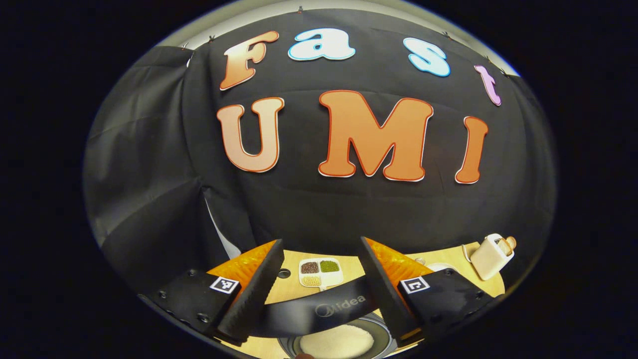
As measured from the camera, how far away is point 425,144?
0.41 m

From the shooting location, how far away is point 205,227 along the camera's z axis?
2.209 feet

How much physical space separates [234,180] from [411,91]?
0.82m

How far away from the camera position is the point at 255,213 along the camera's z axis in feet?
2.24

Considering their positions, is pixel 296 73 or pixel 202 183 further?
pixel 202 183

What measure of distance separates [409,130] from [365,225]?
0.41m

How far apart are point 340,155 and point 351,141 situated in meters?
0.06

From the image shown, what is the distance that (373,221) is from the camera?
54.8 centimetres

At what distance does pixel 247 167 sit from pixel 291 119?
0.28 meters

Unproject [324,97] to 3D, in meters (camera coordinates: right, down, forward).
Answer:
(0.019, -0.286, 0.418)

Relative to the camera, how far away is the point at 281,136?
19.74 inches

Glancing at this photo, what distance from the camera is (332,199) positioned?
55.1 centimetres

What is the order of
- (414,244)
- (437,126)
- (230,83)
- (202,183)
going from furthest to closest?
(202,183) → (414,244) → (230,83) → (437,126)

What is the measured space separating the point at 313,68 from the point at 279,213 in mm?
629

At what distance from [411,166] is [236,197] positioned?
78.2cm

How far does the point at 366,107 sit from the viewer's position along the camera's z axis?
0.41m

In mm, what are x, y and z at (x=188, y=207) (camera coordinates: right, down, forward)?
(-612, 138, 556)

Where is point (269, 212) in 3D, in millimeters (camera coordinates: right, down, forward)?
(-210, 147, 649)

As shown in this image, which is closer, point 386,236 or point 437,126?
point 437,126

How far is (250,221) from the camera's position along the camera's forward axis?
2.518 feet

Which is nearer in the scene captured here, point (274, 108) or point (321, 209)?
point (274, 108)

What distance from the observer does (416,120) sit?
0.39m

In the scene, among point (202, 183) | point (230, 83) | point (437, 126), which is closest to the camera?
point (437, 126)
